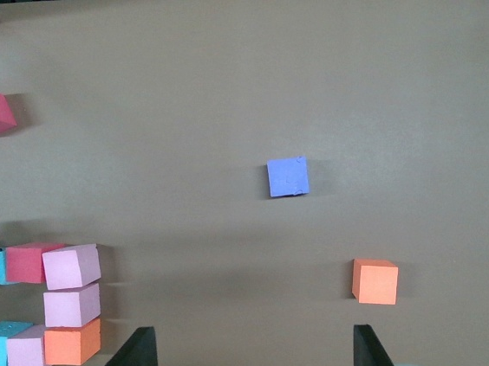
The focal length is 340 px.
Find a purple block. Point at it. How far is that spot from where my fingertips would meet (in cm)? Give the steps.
Where the fingertips would meet: at (255, 331), depth: about 16.4 cm
Purple block: at (72, 267), depth: about 55.3 cm
Forward = object depth - fingertip depth = 55.3 - 16.4 = 38.9 cm
Right of the fingertips: about -33.0 cm
Down from the fingertips: about 3.8 cm
Straight-line distance = sqrt(forward^2 + right^2 + down^2) = sqrt(38.9^2 + (-33.0)^2 + 3.8^2) = 51.2 cm
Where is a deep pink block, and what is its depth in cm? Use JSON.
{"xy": [24, 259], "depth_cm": 55.1}
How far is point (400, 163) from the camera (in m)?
0.584
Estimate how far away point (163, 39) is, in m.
0.585
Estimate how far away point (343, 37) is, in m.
0.575
